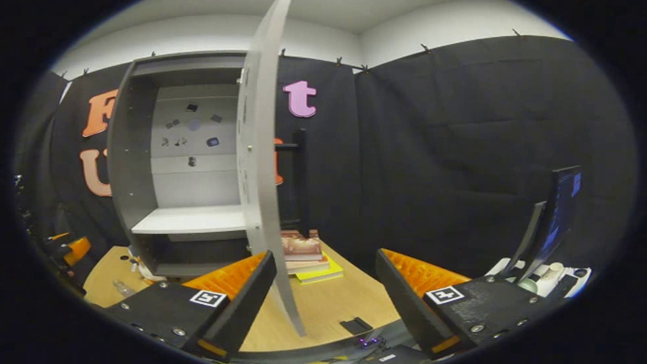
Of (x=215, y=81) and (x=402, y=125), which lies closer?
(x=215, y=81)

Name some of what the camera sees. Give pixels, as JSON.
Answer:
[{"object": "door", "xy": [260, 162]}, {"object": "monitor", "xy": [551, 215]}]

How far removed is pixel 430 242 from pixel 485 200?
395mm

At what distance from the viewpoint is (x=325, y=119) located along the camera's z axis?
3.781 feet

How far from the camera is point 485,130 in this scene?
0.670 m

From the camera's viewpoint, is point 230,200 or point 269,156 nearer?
point 269,156

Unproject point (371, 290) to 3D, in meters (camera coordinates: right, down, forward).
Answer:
(0.171, 0.437, 0.642)

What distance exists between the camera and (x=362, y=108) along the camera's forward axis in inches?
47.91

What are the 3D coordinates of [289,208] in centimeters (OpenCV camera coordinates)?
(-19.0, 17.1, 116.3)

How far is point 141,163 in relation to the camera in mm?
585

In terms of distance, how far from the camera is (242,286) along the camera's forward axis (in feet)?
0.307

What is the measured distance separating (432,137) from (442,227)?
0.507m

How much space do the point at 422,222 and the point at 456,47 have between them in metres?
1.046

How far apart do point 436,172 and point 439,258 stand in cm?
51.2

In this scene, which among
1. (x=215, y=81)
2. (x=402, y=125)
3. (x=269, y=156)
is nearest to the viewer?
(x=269, y=156)

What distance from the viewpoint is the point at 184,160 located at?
0.750 meters

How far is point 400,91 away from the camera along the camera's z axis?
100.3 cm

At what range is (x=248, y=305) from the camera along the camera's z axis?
0.283 ft
